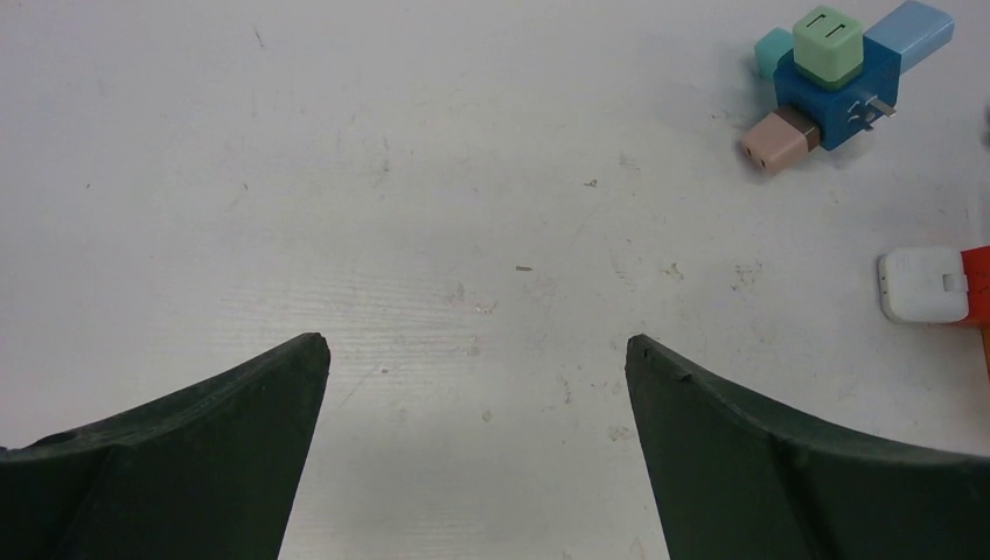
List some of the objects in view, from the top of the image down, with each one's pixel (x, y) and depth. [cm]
light blue charger: [915, 30]; 36.5 cm
green USB charger: [828, 43]; 34.2 cm
white charger: [918, 285]; 42.4 cm

